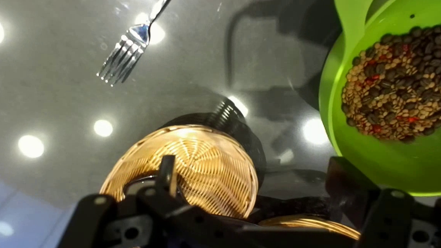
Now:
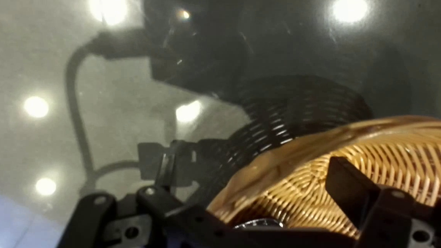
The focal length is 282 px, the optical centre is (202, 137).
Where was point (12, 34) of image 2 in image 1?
[55, 131]
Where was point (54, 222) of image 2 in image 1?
hidden
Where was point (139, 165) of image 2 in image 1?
hidden
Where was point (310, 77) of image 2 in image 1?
hidden
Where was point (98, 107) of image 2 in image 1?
[95, 155]
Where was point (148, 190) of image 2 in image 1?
on the gripper
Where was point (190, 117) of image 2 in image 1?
hidden
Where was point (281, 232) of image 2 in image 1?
on the gripper
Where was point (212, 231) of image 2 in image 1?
on the gripper
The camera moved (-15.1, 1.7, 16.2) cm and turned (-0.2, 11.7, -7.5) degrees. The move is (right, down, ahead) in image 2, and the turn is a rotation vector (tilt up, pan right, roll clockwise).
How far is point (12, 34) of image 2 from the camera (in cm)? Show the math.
Match in image 1: (55, 131)
Lens distortion: small
Without the rotation = (55, 131) rotated by (0.2, -11.7, 7.5) degrees = (-26, 103)
Shift in y = 103 - 34 = 69 px
Pixels from centre = 103 - 137 = -34 px
Depth = (focal length * move down - pixels from centre * move ahead) / shift = (282 * 1.7 - (-34) * 16.2) / 69 = (479.4 - (-550.8)) / 69 = 1030.2 / 69 = 14.9 cm
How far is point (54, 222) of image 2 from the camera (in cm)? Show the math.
Match in image 1: hidden, so can't triangulate
Depth by eye ~ 21.2 cm
